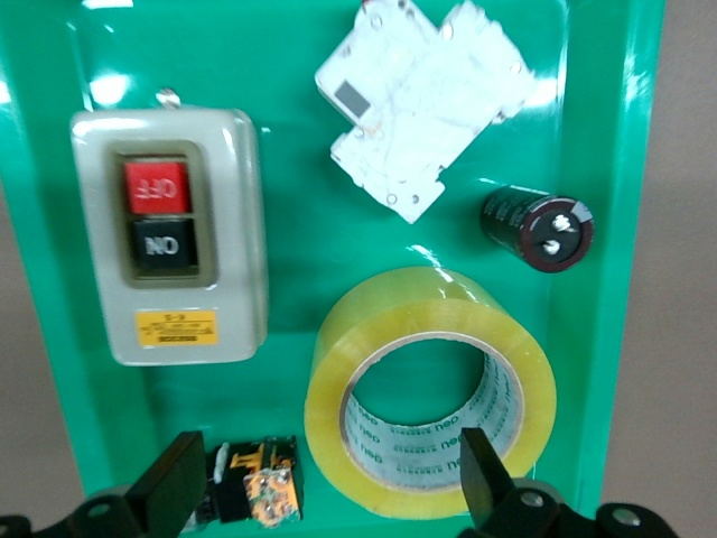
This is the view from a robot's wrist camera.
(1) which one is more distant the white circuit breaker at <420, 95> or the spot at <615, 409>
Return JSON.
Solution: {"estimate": "spot at <615, 409>"}
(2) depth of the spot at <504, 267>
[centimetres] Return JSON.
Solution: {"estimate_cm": 22.1}
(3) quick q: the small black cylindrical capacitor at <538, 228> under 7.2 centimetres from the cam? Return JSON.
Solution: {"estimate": false}
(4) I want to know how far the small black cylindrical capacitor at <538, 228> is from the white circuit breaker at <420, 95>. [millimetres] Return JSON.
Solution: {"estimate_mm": 67}
